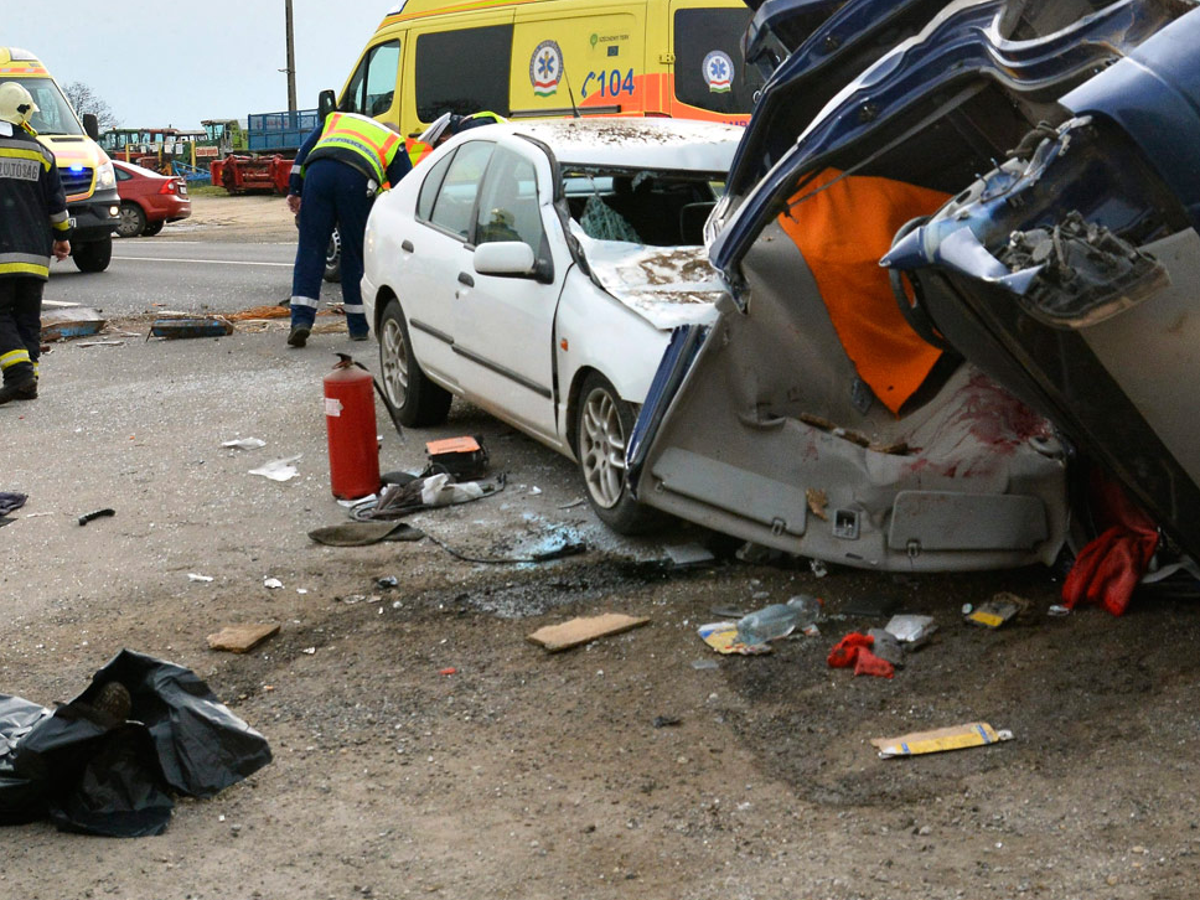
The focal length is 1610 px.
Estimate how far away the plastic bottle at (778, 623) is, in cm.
468.8
